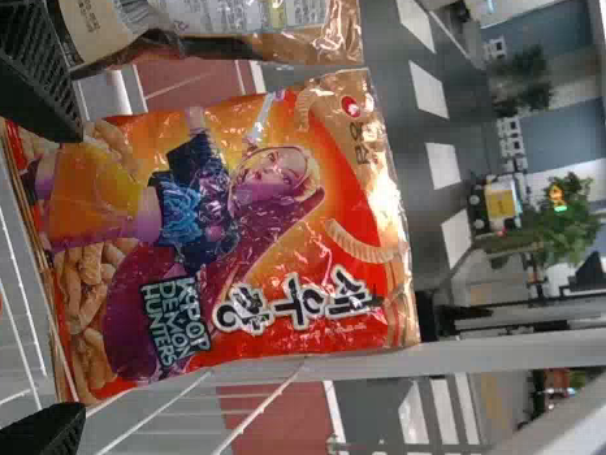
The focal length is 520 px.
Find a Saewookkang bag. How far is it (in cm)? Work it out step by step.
Position in the image: (229, 230)
Endpoints: (39, 265), (400, 200)
Size in pixels = √((400 − 39)² + (265 − 200)²) = 367 px
Real size ≈ 20.5 cm
Distance from the camera = focal length × real size / size in pixels = 520 × 20.5 / 367 = 29.0 cm
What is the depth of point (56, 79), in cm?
13.5
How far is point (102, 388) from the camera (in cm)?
29.4
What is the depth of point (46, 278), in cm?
28.6
